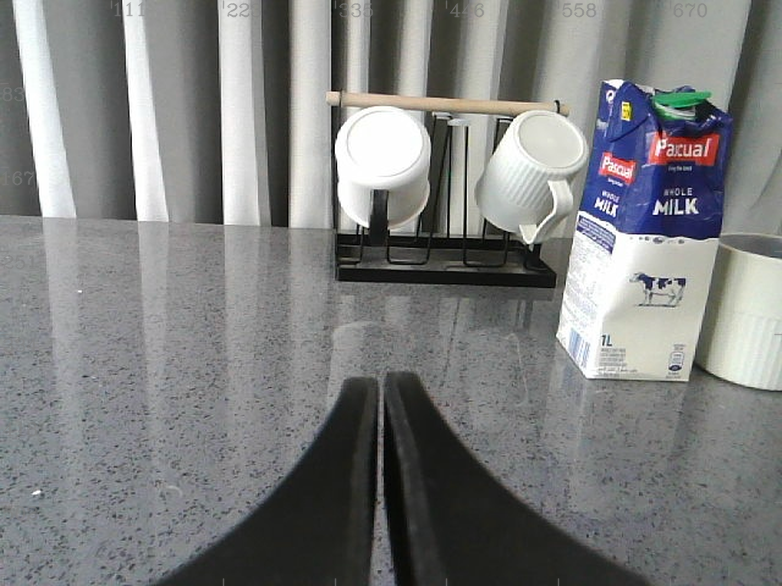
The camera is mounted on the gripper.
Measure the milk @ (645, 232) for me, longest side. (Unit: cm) Approx. 20.0 cm.
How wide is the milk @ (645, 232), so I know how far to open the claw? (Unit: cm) Approx. 10.0 cm.
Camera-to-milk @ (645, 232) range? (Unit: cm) Approx. 39.1 cm.
